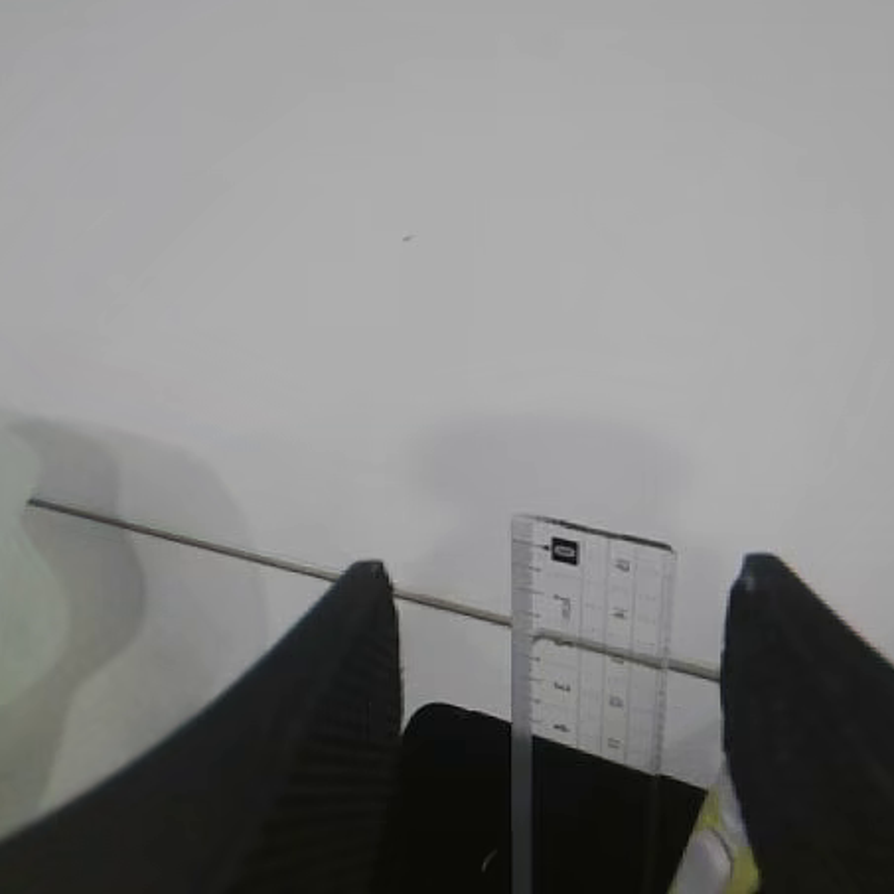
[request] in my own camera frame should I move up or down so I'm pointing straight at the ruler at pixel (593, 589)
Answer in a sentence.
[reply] Move down in the image.
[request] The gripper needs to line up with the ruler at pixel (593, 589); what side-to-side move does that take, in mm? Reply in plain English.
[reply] 8 mm to the right to line up with the ruler at pixel (593, 589).
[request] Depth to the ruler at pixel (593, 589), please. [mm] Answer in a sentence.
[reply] Its depth is about 177 mm.
